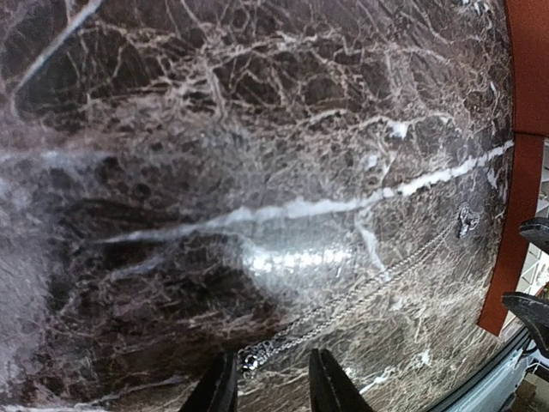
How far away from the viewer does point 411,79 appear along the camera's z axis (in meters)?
0.101

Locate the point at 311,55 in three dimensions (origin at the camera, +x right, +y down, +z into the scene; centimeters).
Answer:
(1.4, -4.7, 8.3)

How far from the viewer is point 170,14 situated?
6.5 cm

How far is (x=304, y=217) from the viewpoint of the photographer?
95mm

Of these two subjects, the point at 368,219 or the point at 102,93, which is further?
the point at 368,219

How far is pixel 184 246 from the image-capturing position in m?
0.082

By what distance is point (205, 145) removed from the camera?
0.254ft

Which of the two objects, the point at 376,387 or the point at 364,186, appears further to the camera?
the point at 376,387

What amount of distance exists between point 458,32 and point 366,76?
0.076 meters

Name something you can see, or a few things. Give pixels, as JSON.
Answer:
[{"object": "thin silver chain", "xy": [360, 300]}]

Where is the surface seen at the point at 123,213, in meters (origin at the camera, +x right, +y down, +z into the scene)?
(-0.038, 0.002, 0.073)

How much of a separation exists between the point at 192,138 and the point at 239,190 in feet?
0.066

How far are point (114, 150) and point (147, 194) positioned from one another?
15 millimetres

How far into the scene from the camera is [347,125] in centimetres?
9.4

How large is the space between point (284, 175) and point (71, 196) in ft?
0.202

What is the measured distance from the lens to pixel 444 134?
0.115 meters

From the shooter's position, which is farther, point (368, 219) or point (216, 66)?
point (368, 219)

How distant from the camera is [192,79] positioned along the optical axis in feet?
0.236
